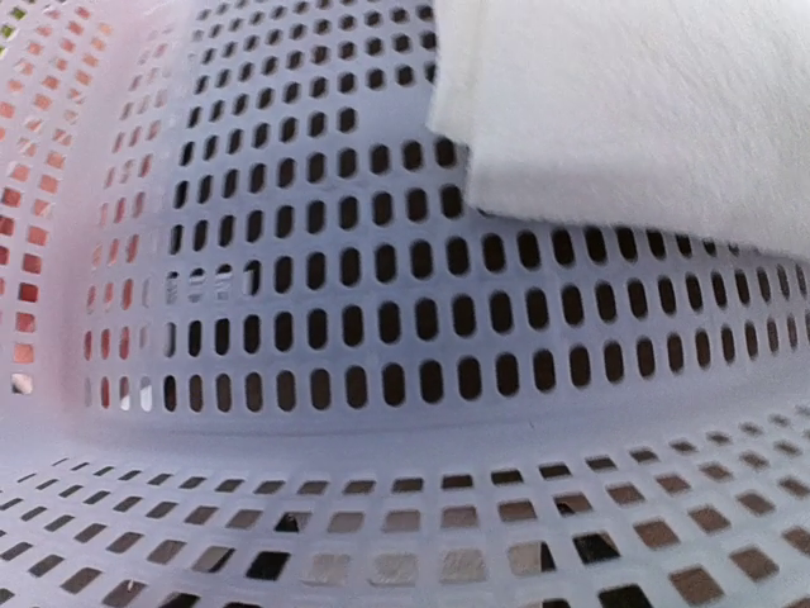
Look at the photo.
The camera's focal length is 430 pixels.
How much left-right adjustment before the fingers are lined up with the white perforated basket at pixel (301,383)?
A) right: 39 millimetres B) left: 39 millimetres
B
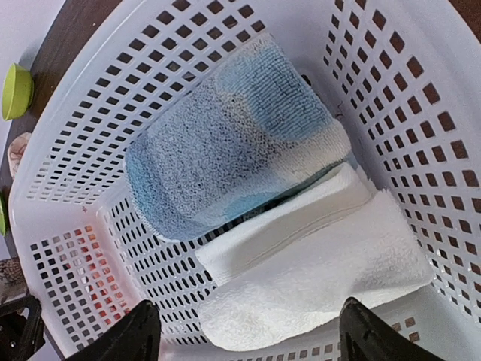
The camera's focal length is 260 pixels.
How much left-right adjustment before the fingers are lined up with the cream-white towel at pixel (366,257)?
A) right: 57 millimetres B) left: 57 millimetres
A
